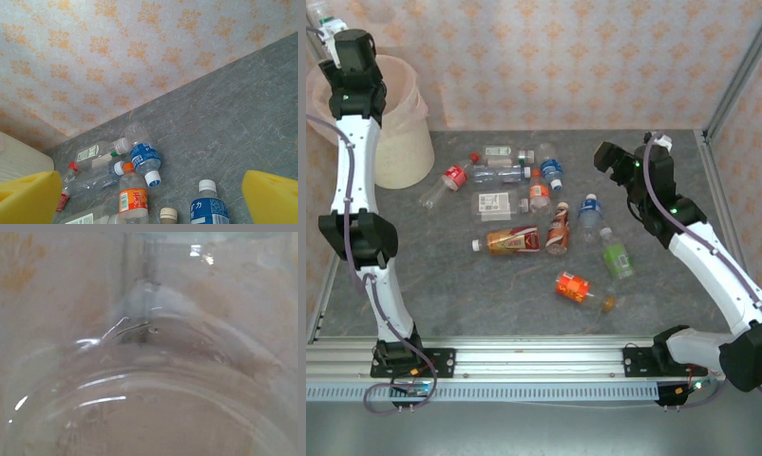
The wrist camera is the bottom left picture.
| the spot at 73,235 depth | 27.1 cm |
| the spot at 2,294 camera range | 23.6 cm |
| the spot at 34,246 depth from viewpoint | 24.4 cm |
